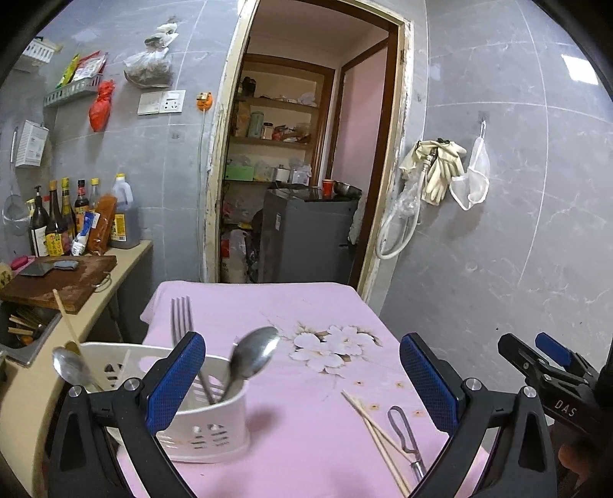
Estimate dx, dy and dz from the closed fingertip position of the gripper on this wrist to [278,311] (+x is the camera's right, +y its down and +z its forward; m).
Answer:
(-0.050, 0.058, 0.362)

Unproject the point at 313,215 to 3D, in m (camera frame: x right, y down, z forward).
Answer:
(0.059, -0.281, 1.270)

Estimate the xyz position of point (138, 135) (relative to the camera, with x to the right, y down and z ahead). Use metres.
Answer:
(-0.561, -0.450, 0.567)

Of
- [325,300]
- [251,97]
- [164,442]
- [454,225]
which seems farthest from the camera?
[251,97]

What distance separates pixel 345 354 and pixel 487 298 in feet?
1.854

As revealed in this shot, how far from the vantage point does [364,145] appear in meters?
1.373

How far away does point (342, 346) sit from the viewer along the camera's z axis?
42.1 cm

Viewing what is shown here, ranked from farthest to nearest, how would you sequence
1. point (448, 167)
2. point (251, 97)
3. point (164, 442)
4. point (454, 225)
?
point (251, 97)
point (454, 225)
point (448, 167)
point (164, 442)

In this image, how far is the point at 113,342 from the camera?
0.683 metres

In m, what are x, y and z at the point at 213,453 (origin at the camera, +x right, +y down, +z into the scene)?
(-0.095, 0.198, 0.179)

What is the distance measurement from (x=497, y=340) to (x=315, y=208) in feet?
3.500

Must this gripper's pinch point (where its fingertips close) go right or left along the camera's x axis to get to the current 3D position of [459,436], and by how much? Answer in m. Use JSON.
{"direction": "right", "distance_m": 0.045}

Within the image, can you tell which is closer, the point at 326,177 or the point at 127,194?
the point at 127,194

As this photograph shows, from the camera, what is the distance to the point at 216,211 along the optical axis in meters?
0.799

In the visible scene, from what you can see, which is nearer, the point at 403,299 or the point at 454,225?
the point at 454,225

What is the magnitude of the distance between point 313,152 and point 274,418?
2093 mm

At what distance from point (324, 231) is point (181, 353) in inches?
50.59

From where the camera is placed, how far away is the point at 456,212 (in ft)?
2.370

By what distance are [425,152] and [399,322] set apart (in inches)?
30.17

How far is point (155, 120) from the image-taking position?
566 millimetres

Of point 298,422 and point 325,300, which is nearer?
point 298,422

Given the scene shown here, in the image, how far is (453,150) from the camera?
633mm

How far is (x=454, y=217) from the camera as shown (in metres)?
0.733

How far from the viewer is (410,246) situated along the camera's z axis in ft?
3.213

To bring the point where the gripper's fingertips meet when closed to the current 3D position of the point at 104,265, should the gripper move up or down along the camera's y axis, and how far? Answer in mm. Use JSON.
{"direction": "up", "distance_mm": 40}

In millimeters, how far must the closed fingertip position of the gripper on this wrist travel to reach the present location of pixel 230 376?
102

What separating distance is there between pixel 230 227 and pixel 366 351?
1717 millimetres
